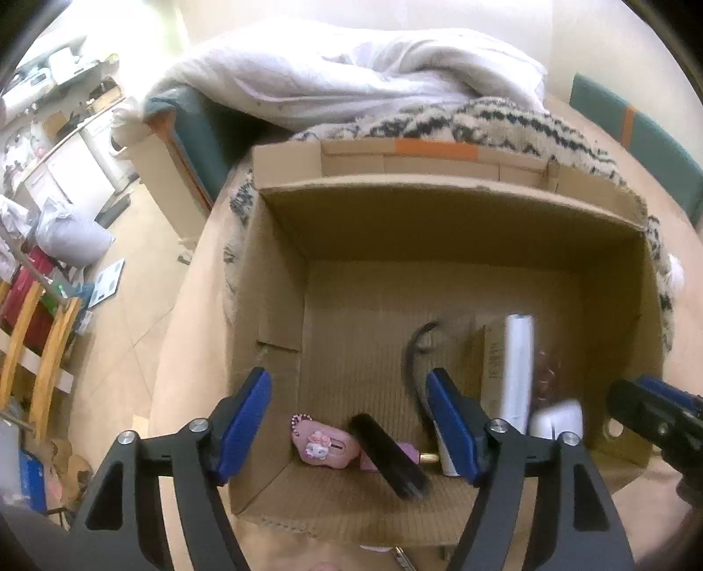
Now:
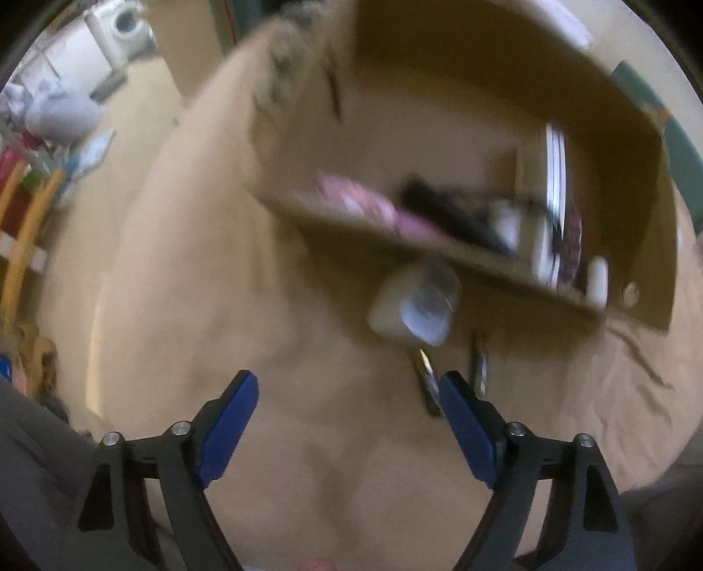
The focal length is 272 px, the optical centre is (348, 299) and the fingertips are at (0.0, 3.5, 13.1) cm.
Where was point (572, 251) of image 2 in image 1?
[543, 402]
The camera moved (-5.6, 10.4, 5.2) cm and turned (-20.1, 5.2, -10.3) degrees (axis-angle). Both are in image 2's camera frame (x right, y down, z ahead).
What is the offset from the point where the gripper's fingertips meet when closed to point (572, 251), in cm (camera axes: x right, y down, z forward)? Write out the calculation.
Same point in image 1: (543, 402)
Lens distortion: too large to triangulate
Depth by eye ~ 17.5 cm
Right of the camera ~ 19.7 cm
Down from the camera ~ -4.2 cm
Offset = (right, down, depth) - fingertips = (19.7, -4.2, 17.5) - (0.0, 3.5, 13.1) = (19.7, -7.7, 4.4) cm
Is that point where the fingertips would close? no
